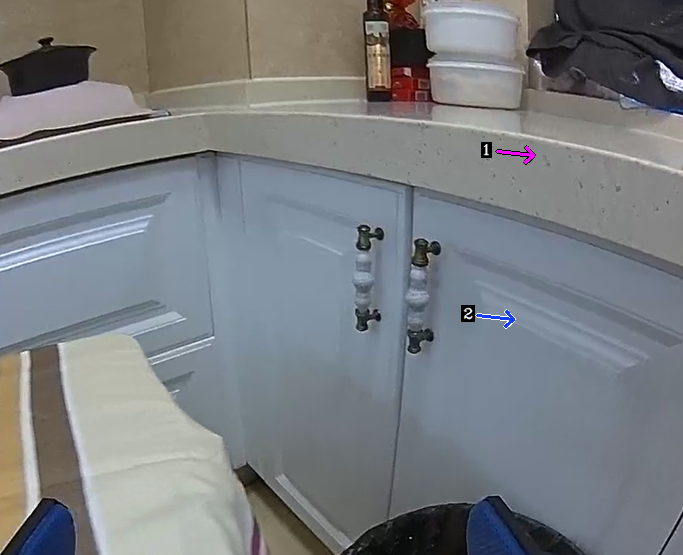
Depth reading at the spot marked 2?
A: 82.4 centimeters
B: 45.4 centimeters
B

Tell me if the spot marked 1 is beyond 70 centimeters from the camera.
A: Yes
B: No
B

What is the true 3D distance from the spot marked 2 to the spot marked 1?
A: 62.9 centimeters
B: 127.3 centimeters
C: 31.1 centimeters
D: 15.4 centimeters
D

